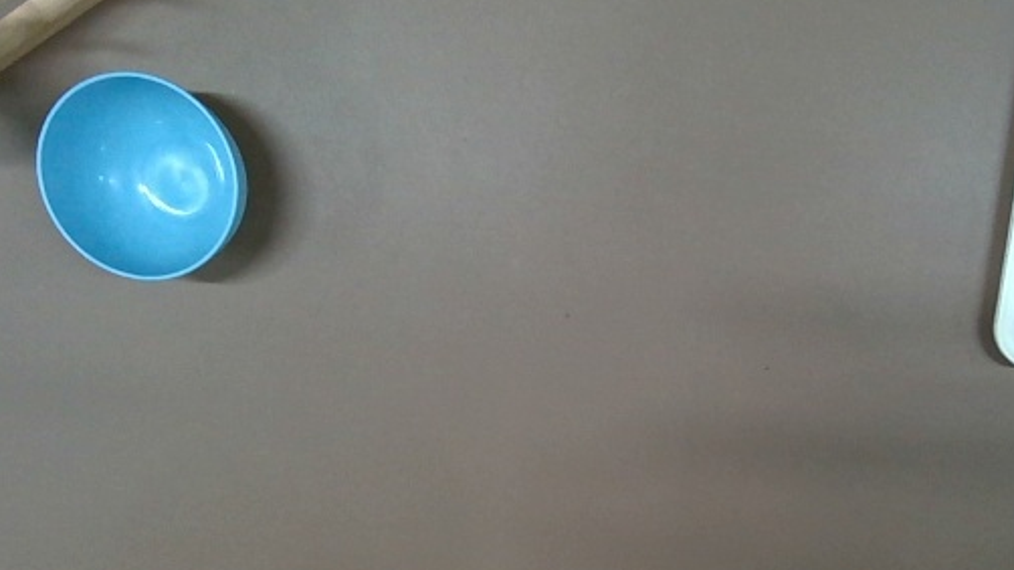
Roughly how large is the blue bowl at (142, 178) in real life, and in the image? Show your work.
Physical size ≈ 13.5 cm
Edges: (70, 244), (205, 108)
Size in pixels = sqrt((205 - 70)^2 + (244 - 108)^2) = 192 px
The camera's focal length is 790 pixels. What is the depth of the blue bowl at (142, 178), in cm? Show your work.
Distance from the camera = focal length * physical size / size in pixels = 790 * 13.5 / 192 = 55.5 cm
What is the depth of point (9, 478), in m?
0.615
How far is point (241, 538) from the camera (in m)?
0.627
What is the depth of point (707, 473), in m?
0.619
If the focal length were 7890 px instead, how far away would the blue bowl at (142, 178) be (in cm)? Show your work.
Distance from the camera = focal length * physical size / size in pixels = 7890 * 13.5 / 192 = 554.8 cm
